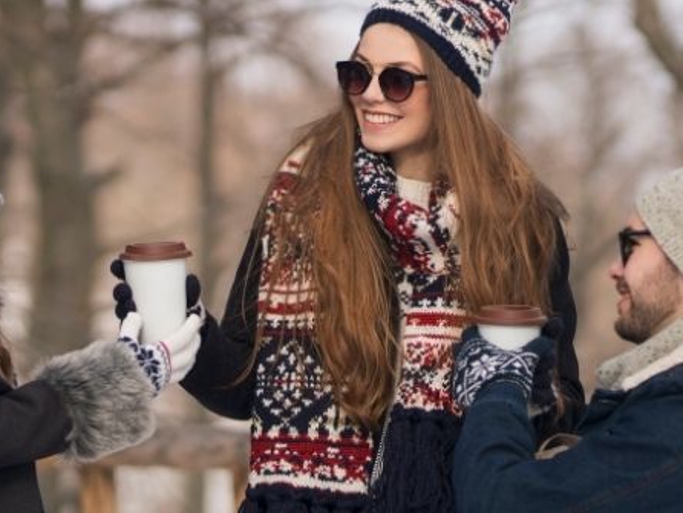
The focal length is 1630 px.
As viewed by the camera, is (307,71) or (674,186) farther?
(307,71)

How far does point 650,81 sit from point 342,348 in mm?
13206

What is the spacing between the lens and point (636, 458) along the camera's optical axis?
2.08m

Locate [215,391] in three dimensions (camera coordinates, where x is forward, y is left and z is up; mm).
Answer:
(2668, 207, -221)

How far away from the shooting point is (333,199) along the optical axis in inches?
101

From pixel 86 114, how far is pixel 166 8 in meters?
1.05

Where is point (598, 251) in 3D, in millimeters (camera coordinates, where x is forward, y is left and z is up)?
(12520, -1965, 36)

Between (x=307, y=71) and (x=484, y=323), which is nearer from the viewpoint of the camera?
(x=484, y=323)

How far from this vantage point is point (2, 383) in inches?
88.8

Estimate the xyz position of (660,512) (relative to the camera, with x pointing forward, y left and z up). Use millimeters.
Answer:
(2070, -404, -323)

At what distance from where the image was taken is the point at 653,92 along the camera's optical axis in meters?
15.5

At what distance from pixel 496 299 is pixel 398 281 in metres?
0.18

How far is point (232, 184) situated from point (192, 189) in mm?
487

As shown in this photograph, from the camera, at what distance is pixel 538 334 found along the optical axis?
238 centimetres

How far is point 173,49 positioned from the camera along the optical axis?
9.08 metres

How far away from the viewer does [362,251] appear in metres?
2.53

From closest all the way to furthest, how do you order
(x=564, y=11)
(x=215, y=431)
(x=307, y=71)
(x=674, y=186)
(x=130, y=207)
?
(x=674, y=186) → (x=215, y=431) → (x=307, y=71) → (x=564, y=11) → (x=130, y=207)

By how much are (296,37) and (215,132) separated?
16.3ft

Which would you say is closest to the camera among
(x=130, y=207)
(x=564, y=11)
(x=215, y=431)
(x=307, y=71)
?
(x=215, y=431)

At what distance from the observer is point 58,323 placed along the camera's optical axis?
9.67 metres

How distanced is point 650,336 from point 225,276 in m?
14.3

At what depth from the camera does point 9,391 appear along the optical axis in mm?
2268
